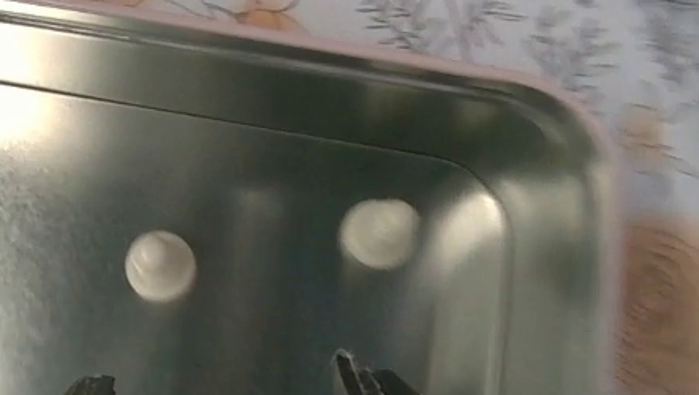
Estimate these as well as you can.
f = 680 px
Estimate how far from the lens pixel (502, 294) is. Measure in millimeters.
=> 170 mm
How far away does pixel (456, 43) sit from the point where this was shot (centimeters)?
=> 19.0 cm
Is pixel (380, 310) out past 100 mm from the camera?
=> yes
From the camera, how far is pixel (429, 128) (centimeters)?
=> 15.6 cm
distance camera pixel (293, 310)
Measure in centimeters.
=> 16.3 cm
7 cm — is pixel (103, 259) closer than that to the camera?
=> no
